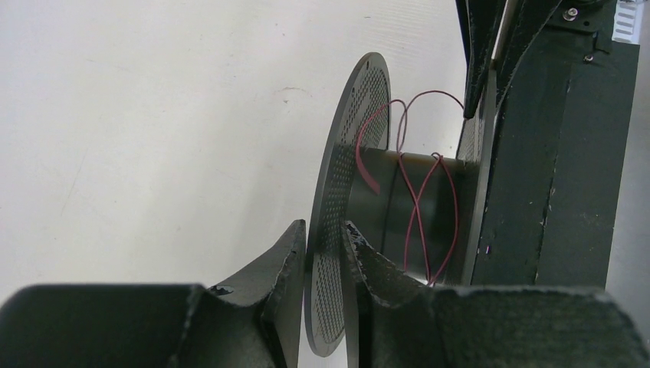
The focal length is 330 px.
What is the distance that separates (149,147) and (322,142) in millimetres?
197

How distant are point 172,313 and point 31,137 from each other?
1.608 ft

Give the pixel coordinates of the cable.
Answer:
[418, 207]

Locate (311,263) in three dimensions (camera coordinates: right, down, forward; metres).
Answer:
(-0.007, 0.030, 0.132)

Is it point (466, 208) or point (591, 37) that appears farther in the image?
point (591, 37)

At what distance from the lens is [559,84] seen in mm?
365

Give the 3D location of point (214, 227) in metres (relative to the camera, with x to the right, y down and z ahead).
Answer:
(-0.124, 0.043, 0.356)

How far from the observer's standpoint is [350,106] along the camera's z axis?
158mm

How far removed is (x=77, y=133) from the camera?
382 mm

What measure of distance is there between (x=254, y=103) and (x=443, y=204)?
276mm

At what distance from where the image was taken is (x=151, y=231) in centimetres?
35.9

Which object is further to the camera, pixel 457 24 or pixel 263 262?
pixel 457 24

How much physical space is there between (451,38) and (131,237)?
0.421 meters

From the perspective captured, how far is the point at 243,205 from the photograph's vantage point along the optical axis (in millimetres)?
358

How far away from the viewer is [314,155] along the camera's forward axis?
0.364 meters

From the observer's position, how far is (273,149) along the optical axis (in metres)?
0.368

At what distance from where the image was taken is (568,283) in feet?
1.078

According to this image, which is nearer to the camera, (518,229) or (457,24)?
(518,229)
